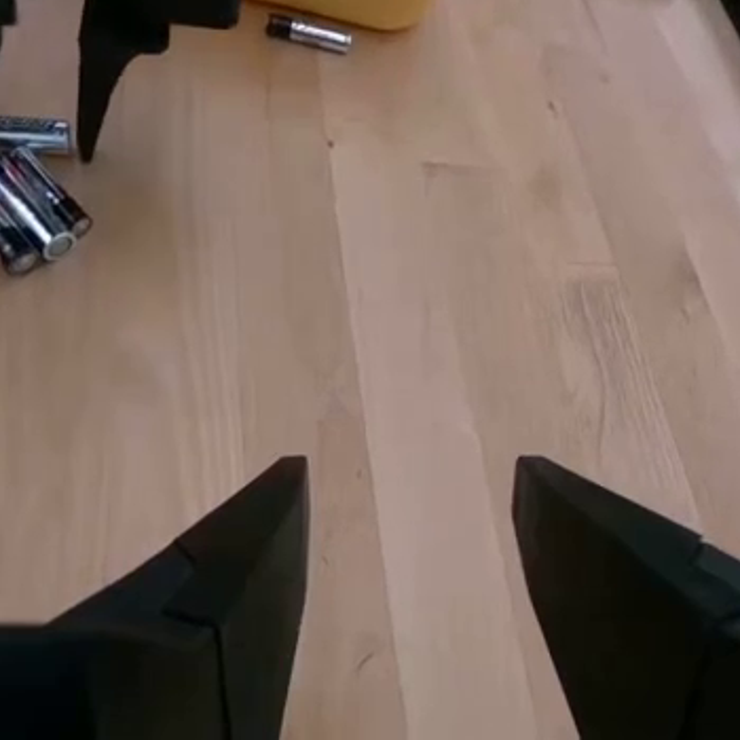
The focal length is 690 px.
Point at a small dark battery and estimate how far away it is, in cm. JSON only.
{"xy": [66, 210], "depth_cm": 26.5}
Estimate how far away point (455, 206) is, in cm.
33.1
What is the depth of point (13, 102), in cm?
29.4
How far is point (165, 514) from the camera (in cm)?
23.4
